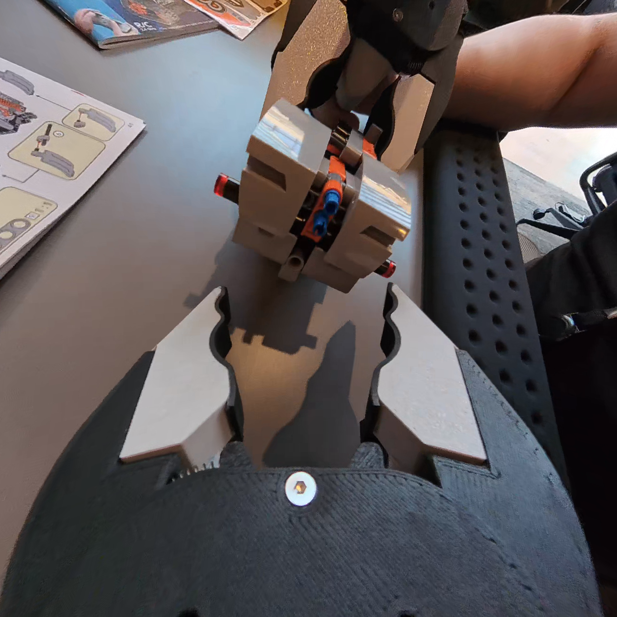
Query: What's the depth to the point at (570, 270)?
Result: 262 millimeters
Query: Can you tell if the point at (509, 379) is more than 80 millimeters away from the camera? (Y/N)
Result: Y
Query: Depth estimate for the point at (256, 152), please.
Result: 85 millimeters
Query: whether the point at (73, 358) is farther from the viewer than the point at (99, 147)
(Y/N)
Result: N
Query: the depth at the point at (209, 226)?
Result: 169 millimeters
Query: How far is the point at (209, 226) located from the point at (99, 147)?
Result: 82 millimeters
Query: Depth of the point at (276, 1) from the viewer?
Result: 310 millimeters
